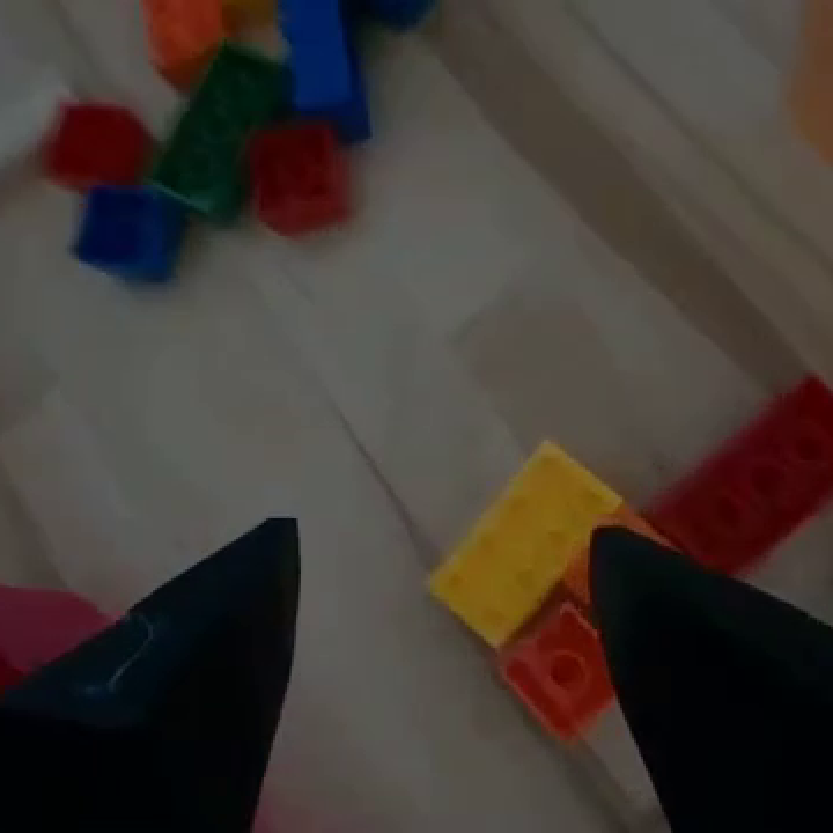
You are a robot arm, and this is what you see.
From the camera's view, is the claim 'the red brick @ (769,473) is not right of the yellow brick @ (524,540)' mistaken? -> Yes.
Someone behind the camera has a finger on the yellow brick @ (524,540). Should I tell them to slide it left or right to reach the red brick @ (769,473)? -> Right.
